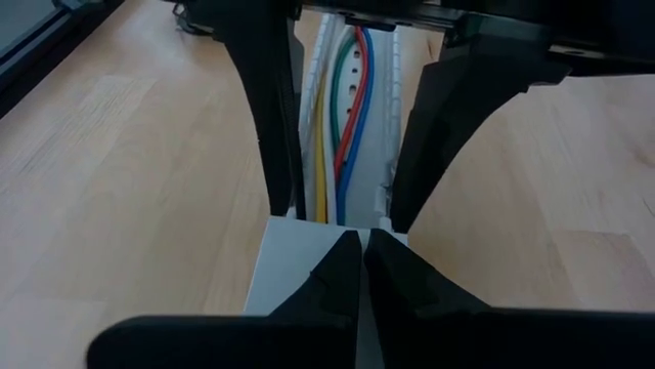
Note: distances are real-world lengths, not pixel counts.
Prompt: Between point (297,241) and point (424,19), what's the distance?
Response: ~0.081 m

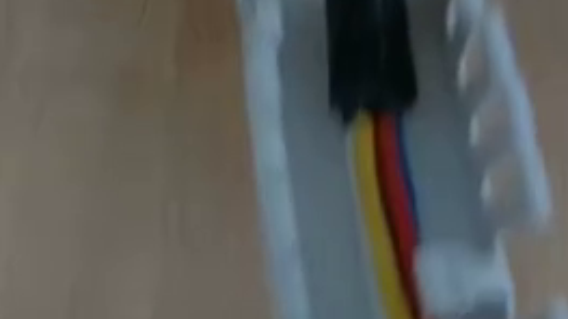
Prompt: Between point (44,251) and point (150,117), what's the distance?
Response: ~0.044 m

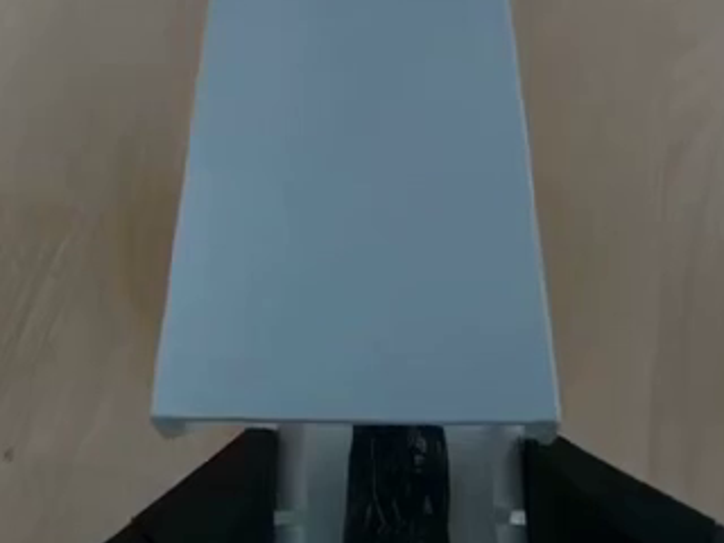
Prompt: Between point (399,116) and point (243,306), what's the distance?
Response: ~0.035 m

